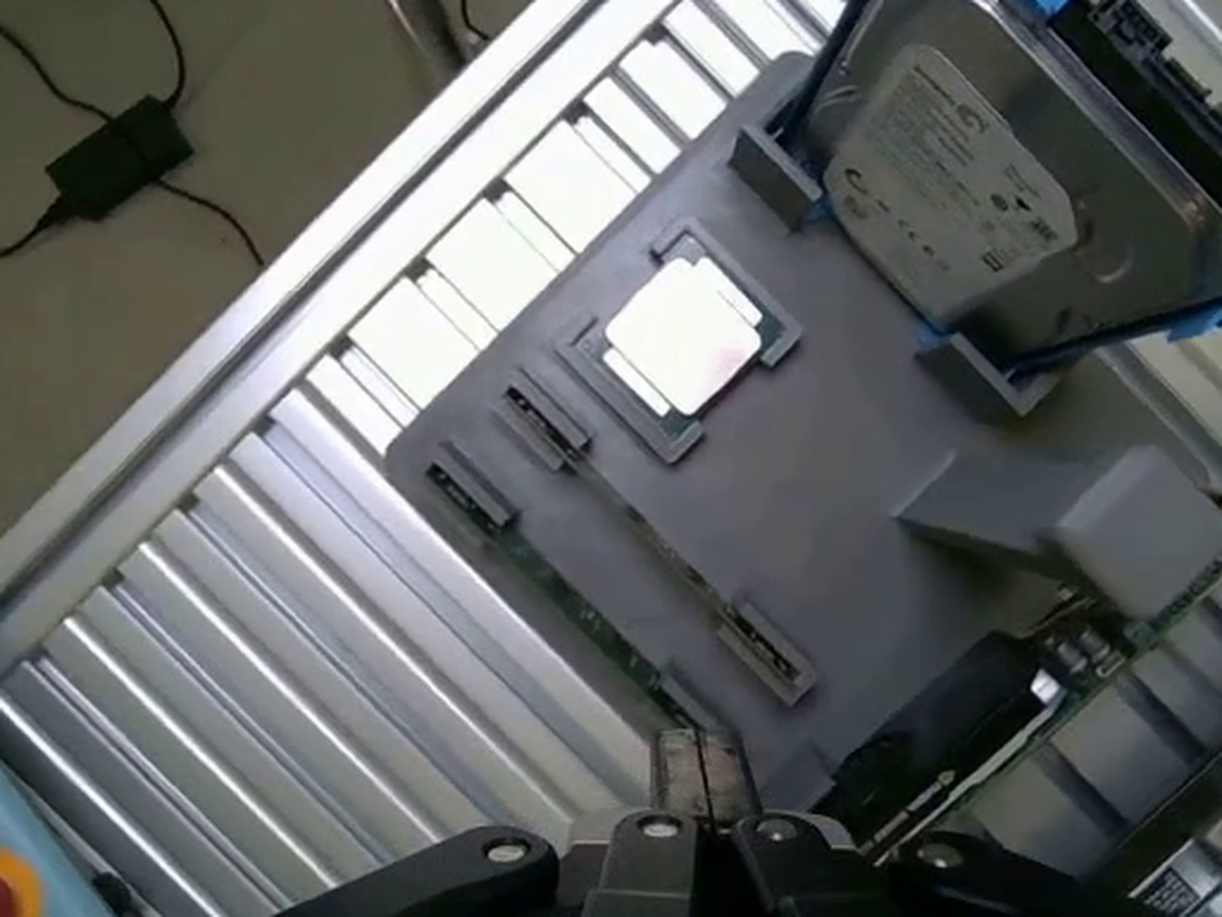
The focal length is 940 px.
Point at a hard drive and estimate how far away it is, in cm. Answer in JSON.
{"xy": [1037, 172], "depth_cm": 20.9}
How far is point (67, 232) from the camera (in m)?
1.19
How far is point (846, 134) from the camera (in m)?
0.27
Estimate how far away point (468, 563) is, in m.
0.34
